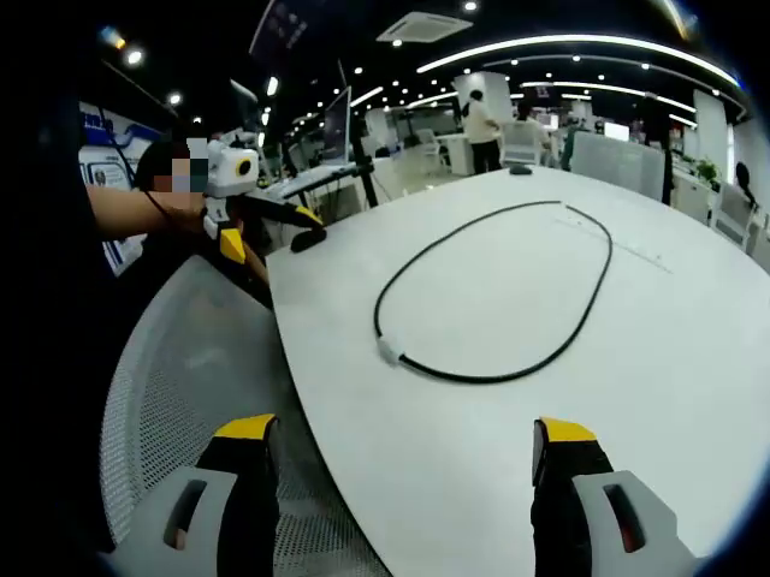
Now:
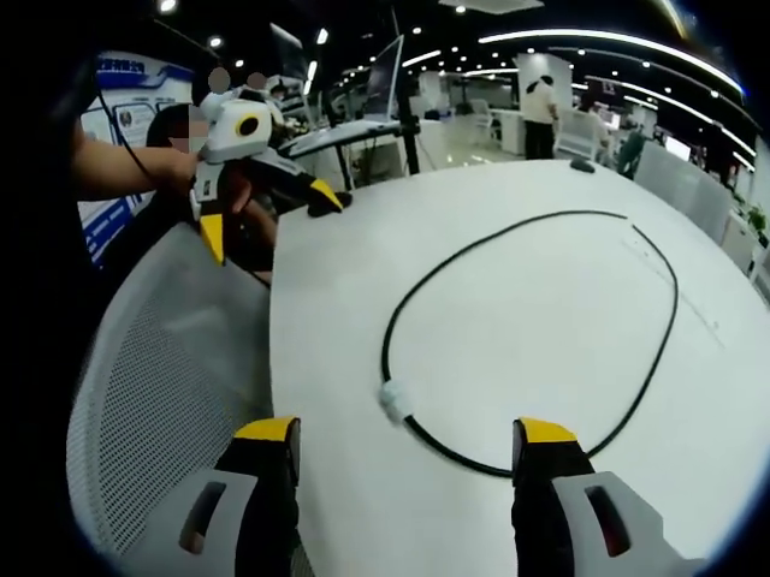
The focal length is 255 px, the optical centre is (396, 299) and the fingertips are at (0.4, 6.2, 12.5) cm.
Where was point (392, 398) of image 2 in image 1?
[387, 344]
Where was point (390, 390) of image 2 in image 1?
[384, 340]
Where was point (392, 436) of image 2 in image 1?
[392, 376]
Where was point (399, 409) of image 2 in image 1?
[393, 350]
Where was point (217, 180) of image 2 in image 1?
[225, 210]
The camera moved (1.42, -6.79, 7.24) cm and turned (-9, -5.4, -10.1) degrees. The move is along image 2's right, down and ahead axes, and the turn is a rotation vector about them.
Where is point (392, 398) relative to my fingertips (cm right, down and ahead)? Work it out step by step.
In image 1: (387, 344)
Lens distortion: small
Without the rotation = (387, 344) rotated by (9, 5.4, 10.1) degrees = (407, 304)
Shift in y = 304 - 398 = -94 px
Pixels from centre = 304 - 299 = 5 px
Depth = (focal length * move down - pixels from centre * move ahead) / shift = (255 * (-6.79) - 5 * 7.24) / (-94) = (-1731.45 - 36.2) / (-94) = -1767.65 / (-94) = 18.8 cm
Right of the camera: about -0.3 cm
Down from the camera: about 7.7 cm
Offset = (right, down, depth) - fingertips = (-0.3, 7.7, 18.8) - (0.4, 6.2, 12.5) = (-0.7, 1.5, 6.3) cm
Is that point where the fingertips would close? no
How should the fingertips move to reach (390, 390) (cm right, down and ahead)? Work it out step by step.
In image 1: (384, 340)
Lens distortion: small
Without the rotation = (384, 340) rotated by (9, 5.4, 10.1) degrees = (405, 299)
Shift in y = 299 - 390 = -91 px
Pixels from centre = 299 - 299 = 0 px
Depth = (focal length * move down - pixels from centre * move ahead) / shift = (255 * (-6.79) - 0 * 7.24) / (-91) = (-1731.45 - 0) / (-91) = -1731.45 / (-91) = 19.0 cm
Right of the camera: about -0.5 cm
Down from the camera: about 7.1 cm
Offset = (right, down, depth) - fingertips = (-0.5, 7.1, 19.0) - (0.4, 6.2, 12.5) = (-0.9, 0.9, 6.5) cm
Is that point where the fingertips would close? no
